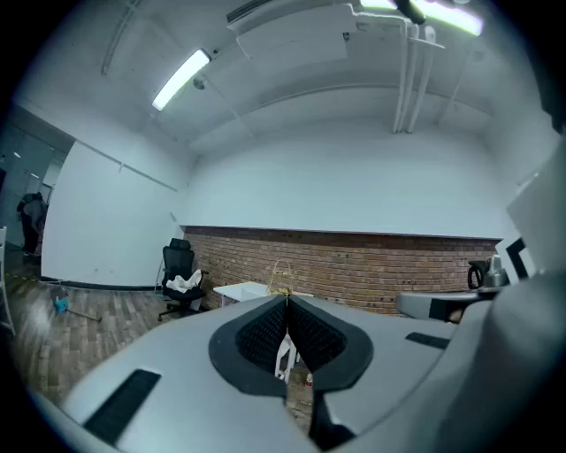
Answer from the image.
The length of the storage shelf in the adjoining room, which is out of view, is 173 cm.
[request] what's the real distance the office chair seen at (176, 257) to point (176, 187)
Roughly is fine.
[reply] 161 cm
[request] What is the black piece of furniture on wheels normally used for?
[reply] Sitting, typically at a desk
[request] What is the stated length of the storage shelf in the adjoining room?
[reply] 173 cm
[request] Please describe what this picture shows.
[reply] A wide-angle view shows a room with white upper walls, a brick lower section, a wood-look floor and a black office chair, with a gripper in the foreground.
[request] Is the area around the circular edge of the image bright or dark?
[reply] Dark, especially in the corners
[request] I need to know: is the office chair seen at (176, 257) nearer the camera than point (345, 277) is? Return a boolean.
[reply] false
